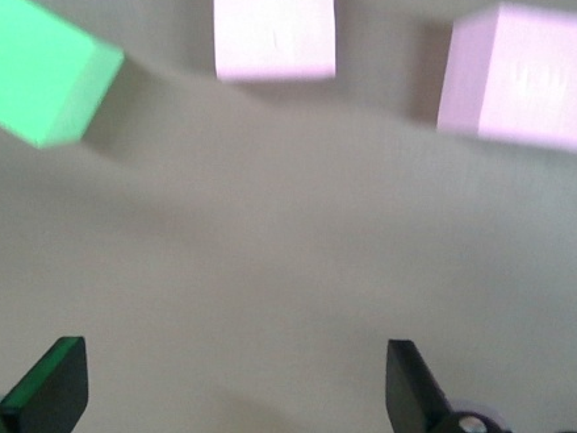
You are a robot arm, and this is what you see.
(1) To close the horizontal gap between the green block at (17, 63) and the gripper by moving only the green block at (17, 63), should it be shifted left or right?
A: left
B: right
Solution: B
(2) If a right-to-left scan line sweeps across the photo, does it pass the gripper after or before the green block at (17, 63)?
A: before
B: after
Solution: A
